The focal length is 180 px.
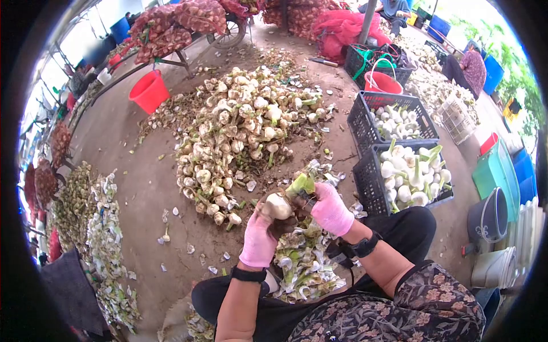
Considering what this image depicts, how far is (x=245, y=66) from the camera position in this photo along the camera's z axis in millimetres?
1172

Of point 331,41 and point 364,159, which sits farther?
point 331,41

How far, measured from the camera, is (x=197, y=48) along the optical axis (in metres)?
1.394

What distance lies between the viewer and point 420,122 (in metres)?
0.769

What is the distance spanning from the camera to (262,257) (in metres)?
0.276

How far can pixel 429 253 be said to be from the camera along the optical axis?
2.168 ft

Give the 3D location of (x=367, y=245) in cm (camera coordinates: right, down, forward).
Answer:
(15.3, 14.1, 27.2)

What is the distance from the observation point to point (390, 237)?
0.396 m

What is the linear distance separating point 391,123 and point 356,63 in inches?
22.76

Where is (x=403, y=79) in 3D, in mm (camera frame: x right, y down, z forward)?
(922, -689, 983)

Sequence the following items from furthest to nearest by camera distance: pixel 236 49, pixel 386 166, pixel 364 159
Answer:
pixel 236 49
pixel 364 159
pixel 386 166

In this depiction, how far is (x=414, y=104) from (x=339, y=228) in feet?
3.164

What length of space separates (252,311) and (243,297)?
1.78 inches

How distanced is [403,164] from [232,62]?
55.08 inches

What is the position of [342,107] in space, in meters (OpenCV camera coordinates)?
(0.349, -0.368, 0.971)

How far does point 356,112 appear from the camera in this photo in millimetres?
808

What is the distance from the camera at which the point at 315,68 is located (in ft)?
3.762

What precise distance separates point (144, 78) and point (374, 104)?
1514mm

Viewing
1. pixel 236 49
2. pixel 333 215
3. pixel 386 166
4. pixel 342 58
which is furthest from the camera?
pixel 236 49

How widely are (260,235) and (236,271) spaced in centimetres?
8.7

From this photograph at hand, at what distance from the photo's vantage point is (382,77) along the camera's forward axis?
88.3cm

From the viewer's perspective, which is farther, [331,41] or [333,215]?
[331,41]

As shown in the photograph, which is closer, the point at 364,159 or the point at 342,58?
the point at 364,159
